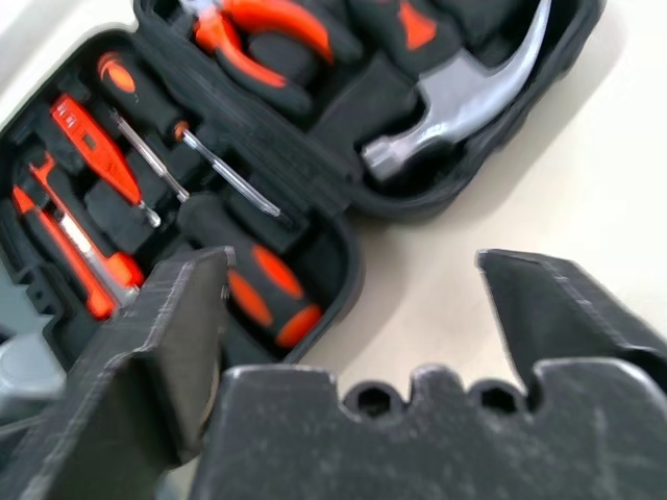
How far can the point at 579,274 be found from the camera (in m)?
0.071

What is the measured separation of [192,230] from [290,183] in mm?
55

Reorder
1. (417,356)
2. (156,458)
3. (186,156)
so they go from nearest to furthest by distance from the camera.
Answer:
(156,458), (417,356), (186,156)

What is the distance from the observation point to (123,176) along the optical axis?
0.737ft

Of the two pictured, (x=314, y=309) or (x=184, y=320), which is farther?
(x=314, y=309)

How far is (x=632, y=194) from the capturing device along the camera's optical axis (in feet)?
0.549

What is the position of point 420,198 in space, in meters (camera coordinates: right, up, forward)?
(0.039, 0.021, 0.175)

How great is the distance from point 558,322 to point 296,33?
0.201m

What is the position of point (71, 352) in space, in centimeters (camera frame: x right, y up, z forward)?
(-13.4, -5.5, 21.1)

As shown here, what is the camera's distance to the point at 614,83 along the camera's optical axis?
178 mm

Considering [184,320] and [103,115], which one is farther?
[103,115]

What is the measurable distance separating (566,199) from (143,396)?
0.176 metres

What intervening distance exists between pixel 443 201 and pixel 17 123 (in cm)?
26.6

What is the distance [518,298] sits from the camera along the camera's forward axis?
85 millimetres

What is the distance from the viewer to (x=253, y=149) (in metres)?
0.204

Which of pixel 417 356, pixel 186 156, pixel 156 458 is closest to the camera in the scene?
pixel 156 458

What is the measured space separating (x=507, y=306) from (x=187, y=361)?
67 mm

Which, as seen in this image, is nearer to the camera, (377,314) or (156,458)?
(156,458)

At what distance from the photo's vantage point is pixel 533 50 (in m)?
0.180

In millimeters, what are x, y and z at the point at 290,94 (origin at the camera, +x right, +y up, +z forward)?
(-19, 77, 205)

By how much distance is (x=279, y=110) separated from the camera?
20.7 cm

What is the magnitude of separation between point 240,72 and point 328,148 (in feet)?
0.224

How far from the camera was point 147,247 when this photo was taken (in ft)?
0.710
